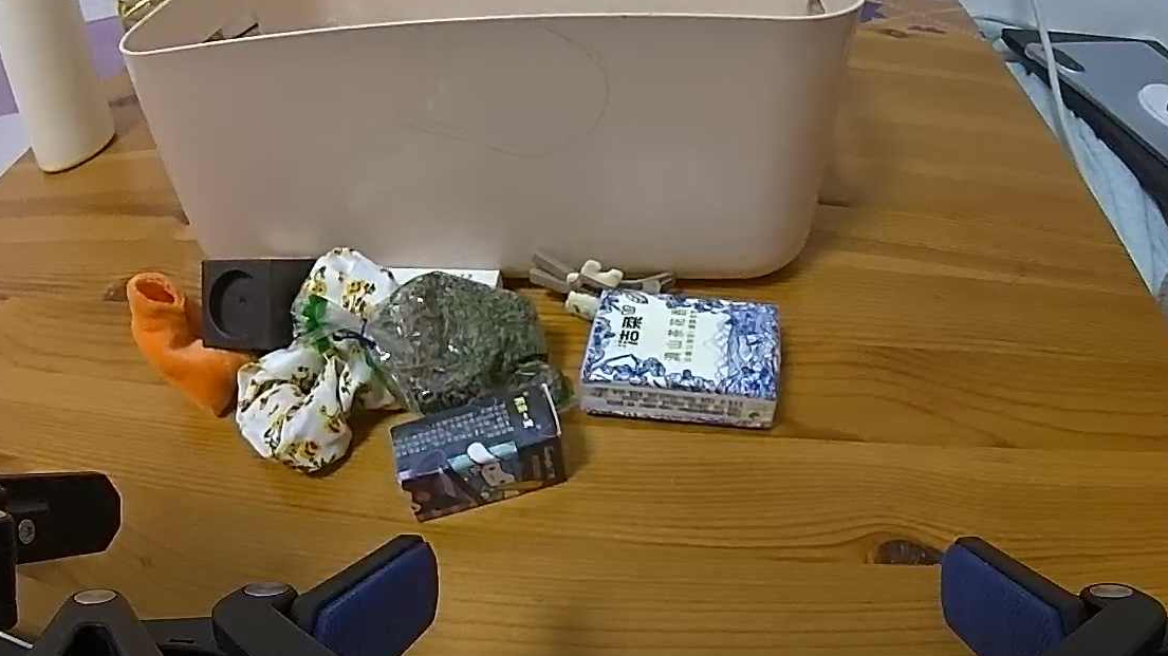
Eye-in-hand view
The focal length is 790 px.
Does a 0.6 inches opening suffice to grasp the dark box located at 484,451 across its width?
nope
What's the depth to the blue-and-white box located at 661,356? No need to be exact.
10 inches
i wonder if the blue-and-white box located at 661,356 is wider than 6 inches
nope
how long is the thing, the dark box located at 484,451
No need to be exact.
2 inches
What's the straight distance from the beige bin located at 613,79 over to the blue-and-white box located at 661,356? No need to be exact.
4 inches
